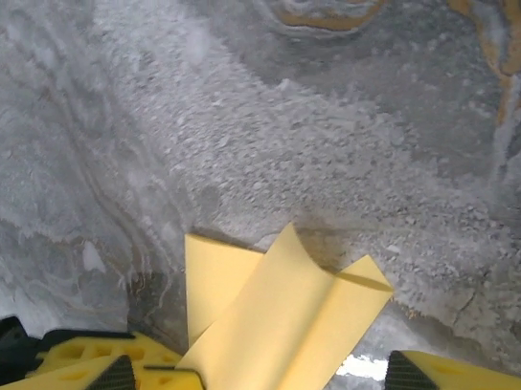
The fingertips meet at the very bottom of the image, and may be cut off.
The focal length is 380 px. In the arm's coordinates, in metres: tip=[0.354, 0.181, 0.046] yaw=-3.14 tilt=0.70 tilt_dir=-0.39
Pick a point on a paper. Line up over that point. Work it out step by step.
Paper: pixel (277, 322)
Where the gripper would land: (323, 323)
Gap right in the picture ~ -0.015 m
Gap up in the picture ~ -0.003 m
Picture right, in the arm's axes = (cos(yaw), sin(yaw)) = (cos(-3.14), sin(-3.14)) = (-1.000, -0.002)
Picture up, in the arm's axes = (-sin(yaw), cos(yaw)) = (0.002, -1.000)
Move = gap right * picture right + gap up * picture up = -0.015 * (-1.000, -0.002) + (-0.003) * (0.002, -1.000) = (0.015, 0.003) m
Target = tip + move = (0.354, 0.181) + (0.015, 0.003) = (0.369, 0.184) m
Length of the move = sqrt(0.015**2 + 0.003**2) = 0.015 m
Already lined up (within 0.02 m)? 0.015 < 0.02, so yes
